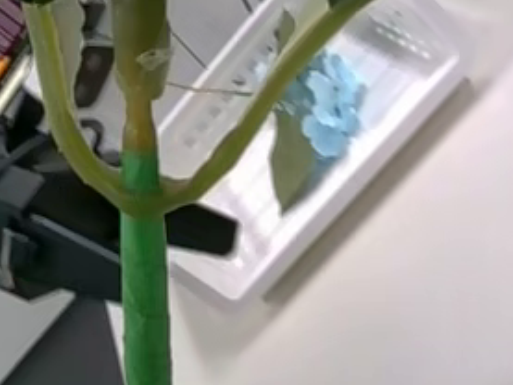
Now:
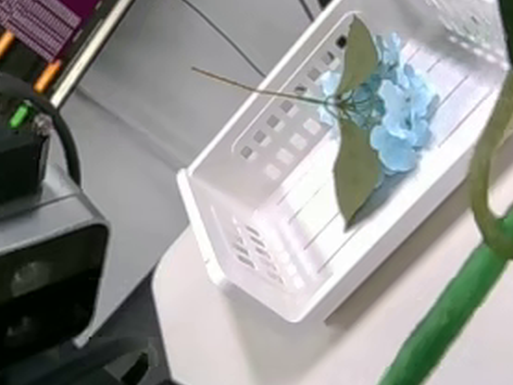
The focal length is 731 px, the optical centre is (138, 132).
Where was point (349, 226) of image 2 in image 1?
[285, 210]
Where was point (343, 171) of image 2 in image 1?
[279, 158]
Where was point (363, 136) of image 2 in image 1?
[296, 124]
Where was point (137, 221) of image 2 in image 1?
hidden
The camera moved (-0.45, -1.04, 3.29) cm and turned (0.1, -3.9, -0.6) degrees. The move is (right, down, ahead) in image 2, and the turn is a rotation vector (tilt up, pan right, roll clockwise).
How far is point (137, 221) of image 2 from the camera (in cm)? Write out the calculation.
In image 1: hidden, so can't triangulate
Estimated depth: about 269.8 cm
